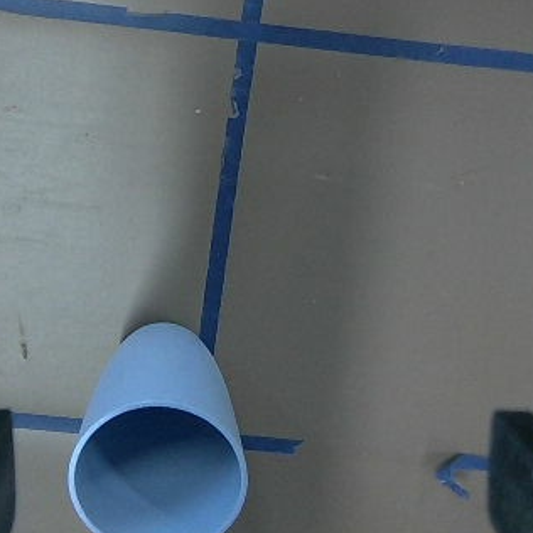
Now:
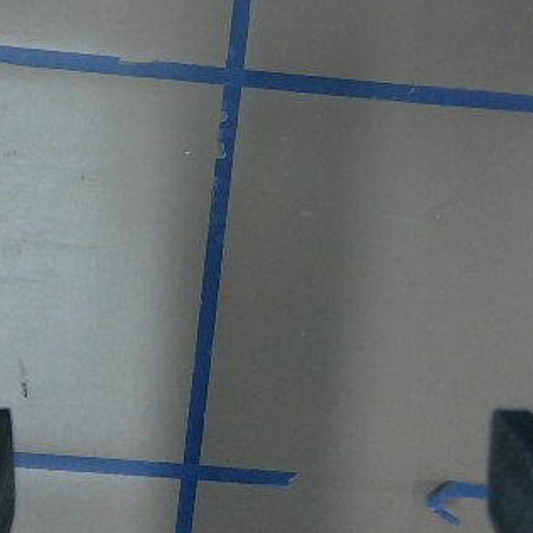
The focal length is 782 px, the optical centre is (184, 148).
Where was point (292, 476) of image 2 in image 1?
[297, 444]
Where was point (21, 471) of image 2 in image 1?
[20, 434]
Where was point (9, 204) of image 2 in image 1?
[8, 161]
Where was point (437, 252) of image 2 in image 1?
[459, 221]
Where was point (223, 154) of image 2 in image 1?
[235, 113]
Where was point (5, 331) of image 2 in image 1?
[4, 291]
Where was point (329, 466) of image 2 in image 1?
[336, 435]
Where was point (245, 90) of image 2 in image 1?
[261, 45]
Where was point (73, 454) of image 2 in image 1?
[73, 416]
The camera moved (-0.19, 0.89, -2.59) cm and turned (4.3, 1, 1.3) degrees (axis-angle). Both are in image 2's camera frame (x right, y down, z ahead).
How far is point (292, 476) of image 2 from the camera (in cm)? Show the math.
In image 1: (297, 444)
Lens distortion: small
Corrected for the turn = (297, 444) rotated by (-4.3, -1, -1.3) degrees = (294, 510)
Shift in y = 510 − 476 = 34 px
Pixels from centre = 510 − 148 = 362 px
Depth = (focal length × move down − pixels from centre × move ahead) ÷ shift = (782 × 0.89 − 362 × (-2.59)) ÷ 34 = (695.98 − (-937.58)) ÷ 34 = 1633.56 ÷ 34 = 48.0 cm
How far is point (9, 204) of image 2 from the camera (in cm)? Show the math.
In image 1: (8, 161)
Lens distortion: small
Corrected for the turn = (8, 161) rotated by (-4.3, -1, -1.3) degrees = (-6, 224)
Shift in y = 224 − 204 = 20 px
Pixels from centre = 224 − 148 = 76 px
Depth = (focal length × move down − pixels from centre × move ahead) ÷ shift = (782 × 0.89 − 76 × (-2.59)) ÷ 20 = (695.98 − (-196.84)) ÷ 20 = 892.82 ÷ 20 = 44.6 cm
